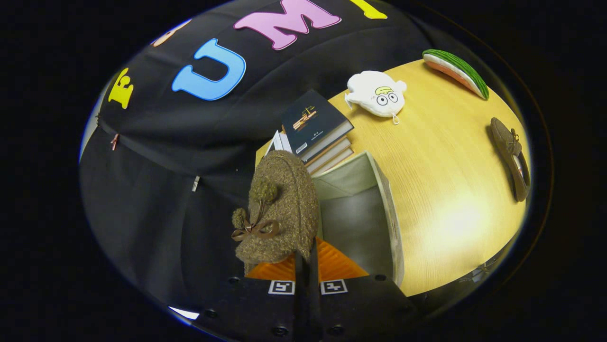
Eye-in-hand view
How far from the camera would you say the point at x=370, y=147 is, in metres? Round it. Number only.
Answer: 0.40
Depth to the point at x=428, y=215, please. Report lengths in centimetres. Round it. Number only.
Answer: 25
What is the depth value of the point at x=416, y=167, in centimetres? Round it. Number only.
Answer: 30
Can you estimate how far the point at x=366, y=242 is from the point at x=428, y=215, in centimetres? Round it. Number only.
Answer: 16
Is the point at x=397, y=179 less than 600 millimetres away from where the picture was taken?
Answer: Yes.
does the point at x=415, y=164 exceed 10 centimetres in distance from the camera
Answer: Yes.
